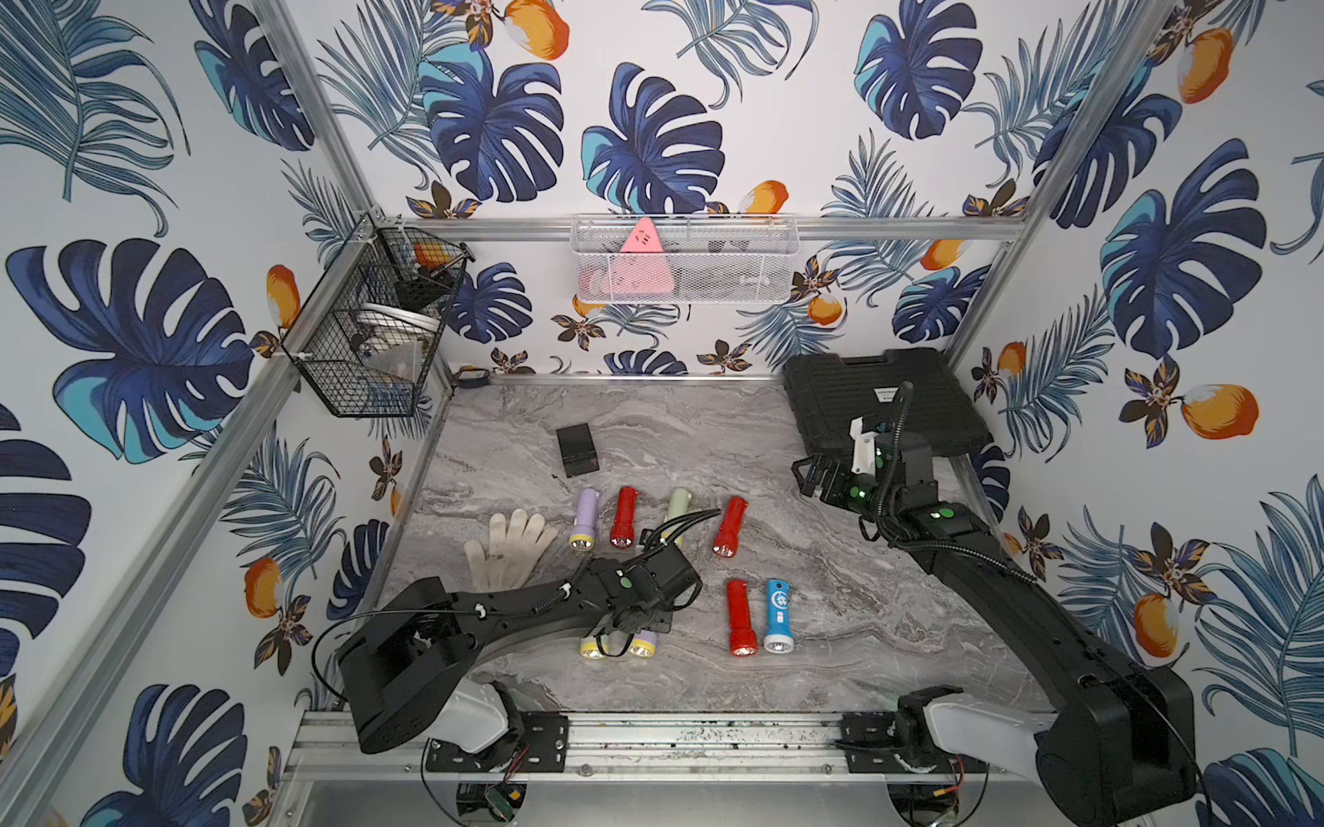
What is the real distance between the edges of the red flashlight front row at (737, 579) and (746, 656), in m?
0.124
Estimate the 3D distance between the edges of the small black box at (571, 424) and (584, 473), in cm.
11.7
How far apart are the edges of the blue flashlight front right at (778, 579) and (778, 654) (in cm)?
11.9
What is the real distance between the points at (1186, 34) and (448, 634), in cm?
115.1
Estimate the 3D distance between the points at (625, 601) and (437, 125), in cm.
79.9
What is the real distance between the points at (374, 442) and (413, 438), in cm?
13.7
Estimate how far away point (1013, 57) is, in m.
0.762
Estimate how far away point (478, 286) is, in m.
1.083
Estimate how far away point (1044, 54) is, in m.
0.760
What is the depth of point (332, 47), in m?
0.748
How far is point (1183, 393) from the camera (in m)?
0.669
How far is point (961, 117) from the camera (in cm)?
82.1
